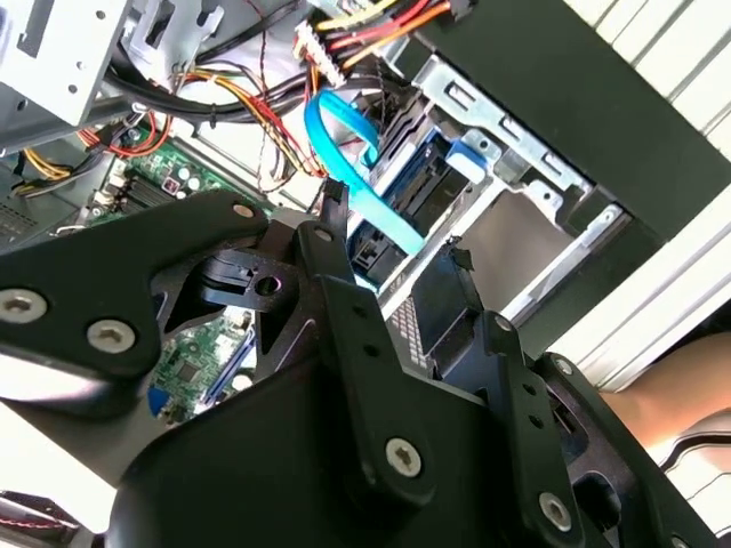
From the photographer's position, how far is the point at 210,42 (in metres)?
0.314

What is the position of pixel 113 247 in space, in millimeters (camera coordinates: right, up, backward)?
(-43, 4, -78)

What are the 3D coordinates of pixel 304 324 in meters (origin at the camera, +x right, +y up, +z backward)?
(-0.012, -0.011, -0.094)

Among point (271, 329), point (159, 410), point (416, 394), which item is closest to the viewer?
point (416, 394)

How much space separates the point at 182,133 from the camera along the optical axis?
0.335 metres

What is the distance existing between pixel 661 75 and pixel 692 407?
32.5 cm

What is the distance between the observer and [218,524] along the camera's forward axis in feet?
0.170

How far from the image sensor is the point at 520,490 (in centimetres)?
6.9

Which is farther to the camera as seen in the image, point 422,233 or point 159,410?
point 159,410

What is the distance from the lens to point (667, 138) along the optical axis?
16.7 centimetres

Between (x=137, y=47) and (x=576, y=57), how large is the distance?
0.789ft

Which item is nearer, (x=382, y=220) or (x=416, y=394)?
(x=416, y=394)

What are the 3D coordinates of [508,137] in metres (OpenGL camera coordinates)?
(0.056, 0.052, -0.173)

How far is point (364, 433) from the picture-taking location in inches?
2.51

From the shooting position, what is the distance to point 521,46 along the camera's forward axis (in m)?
0.155

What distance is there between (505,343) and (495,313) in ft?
0.044

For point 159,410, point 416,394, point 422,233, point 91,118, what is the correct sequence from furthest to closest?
point 159,410 → point 91,118 → point 422,233 → point 416,394

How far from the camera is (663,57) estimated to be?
31.3cm

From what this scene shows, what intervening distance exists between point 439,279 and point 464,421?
70 mm

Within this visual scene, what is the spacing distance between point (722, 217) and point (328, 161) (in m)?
0.365

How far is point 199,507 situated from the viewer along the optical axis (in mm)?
52

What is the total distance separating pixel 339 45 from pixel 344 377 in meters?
0.128
